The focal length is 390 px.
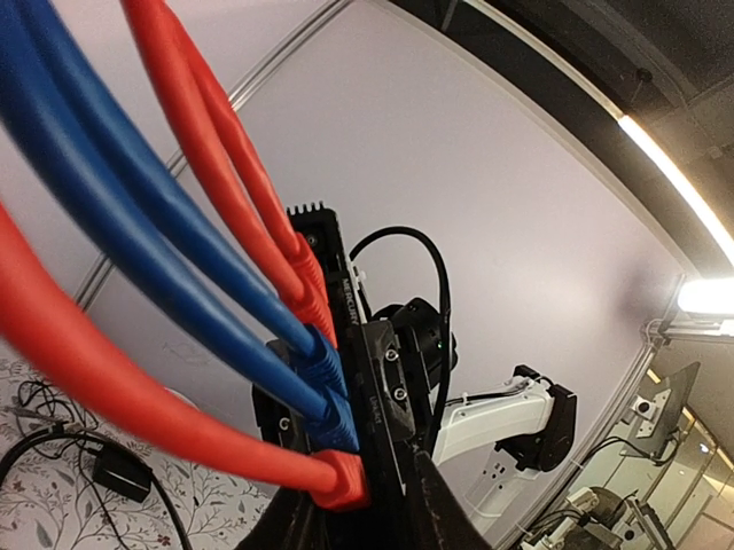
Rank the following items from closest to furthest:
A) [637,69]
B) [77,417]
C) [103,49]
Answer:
[103,49] < [77,417] < [637,69]

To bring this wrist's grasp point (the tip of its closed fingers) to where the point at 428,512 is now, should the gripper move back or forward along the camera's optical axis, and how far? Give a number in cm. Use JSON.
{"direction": "back", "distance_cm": 2.9}

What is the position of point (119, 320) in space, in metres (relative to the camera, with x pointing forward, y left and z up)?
(0.676, 0.489, -0.102)

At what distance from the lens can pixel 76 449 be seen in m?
0.363

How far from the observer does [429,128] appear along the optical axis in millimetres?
757

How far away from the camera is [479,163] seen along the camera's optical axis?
756 mm

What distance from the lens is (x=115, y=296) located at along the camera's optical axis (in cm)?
68.1

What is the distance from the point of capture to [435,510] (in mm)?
65

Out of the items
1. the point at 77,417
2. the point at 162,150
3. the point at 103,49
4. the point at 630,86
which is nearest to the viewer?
the point at 103,49

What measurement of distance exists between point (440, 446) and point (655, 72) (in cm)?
244.2

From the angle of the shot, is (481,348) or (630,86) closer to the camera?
(481,348)

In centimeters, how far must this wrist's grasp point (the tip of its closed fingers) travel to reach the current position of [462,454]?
71.4

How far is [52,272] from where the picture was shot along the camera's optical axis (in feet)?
1.813

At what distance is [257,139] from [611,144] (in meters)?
2.409

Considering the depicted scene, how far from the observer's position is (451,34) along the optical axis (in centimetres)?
218.7

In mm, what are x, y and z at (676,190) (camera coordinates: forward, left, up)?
(2027, -2119, 534)

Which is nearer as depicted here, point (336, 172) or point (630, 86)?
point (336, 172)

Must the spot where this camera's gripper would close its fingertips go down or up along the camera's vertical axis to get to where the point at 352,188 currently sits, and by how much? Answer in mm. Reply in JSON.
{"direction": "up", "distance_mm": 206}

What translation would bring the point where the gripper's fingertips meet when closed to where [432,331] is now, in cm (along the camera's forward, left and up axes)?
(20.3, -5.3, 0.4)

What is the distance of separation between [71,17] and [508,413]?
0.665 m

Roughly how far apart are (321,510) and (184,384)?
710 mm

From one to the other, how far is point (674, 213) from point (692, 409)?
231.4 centimetres

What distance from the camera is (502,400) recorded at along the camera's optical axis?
0.385m

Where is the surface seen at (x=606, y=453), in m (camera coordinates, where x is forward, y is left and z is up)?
(0.673, -0.528, -0.400)

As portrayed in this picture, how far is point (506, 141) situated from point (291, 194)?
0.461 metres

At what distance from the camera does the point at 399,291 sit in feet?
2.355
